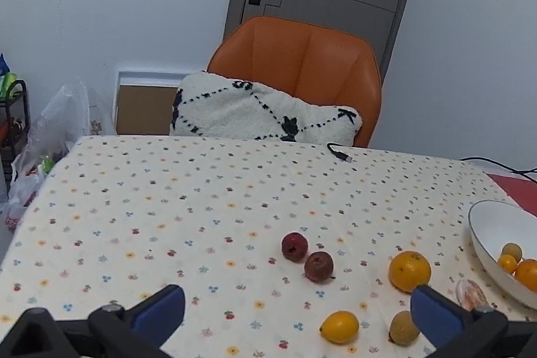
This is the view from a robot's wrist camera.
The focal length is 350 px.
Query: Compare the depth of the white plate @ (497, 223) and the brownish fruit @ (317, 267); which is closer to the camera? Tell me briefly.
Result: The brownish fruit is closer to the camera.
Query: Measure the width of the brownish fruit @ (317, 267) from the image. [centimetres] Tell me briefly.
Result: Close to 2.5 centimetres.
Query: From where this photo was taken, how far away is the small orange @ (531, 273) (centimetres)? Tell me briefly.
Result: 32.0 centimetres, roughly.
